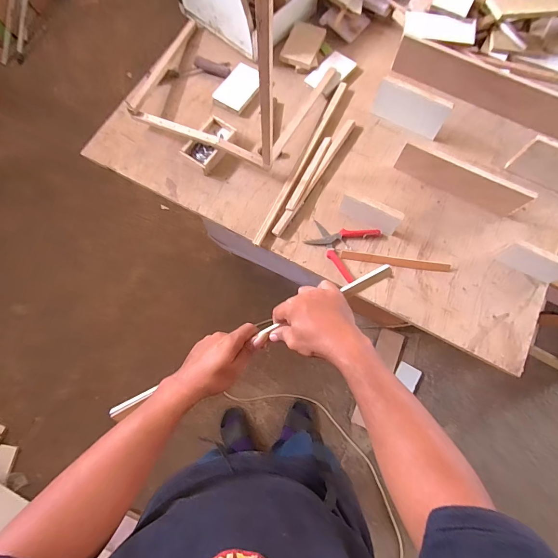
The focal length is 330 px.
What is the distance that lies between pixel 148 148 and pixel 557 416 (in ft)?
5.84

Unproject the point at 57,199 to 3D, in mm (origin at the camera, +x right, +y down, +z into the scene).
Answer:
(-989, -356, 1466)

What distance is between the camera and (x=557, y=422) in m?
1.32

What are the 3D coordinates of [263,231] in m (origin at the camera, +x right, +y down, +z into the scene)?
(-0.038, -0.116, 0.792)

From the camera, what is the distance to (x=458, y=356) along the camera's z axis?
1.40 metres

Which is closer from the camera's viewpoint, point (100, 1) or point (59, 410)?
point (59, 410)

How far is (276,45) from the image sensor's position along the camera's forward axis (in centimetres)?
92.8

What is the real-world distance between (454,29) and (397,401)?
1024mm

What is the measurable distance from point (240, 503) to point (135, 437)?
0.15 meters

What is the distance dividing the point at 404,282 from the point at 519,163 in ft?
1.36

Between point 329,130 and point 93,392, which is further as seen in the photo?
point 93,392

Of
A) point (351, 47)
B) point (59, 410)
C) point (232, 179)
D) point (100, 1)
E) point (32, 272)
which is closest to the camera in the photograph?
point (232, 179)

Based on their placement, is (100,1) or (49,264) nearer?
(49,264)

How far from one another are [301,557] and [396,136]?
91.5 centimetres

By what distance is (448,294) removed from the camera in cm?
76.8

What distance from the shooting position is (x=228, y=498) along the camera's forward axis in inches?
14.40

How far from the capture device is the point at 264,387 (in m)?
1.42

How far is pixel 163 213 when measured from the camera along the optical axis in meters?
1.54

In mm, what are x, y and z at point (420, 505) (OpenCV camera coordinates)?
(141, 225, 327)

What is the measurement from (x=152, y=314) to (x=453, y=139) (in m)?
1.31

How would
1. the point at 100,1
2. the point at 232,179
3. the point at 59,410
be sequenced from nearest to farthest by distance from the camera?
the point at 232,179, the point at 59,410, the point at 100,1

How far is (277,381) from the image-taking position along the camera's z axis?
4.629ft

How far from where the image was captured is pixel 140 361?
1.43 metres
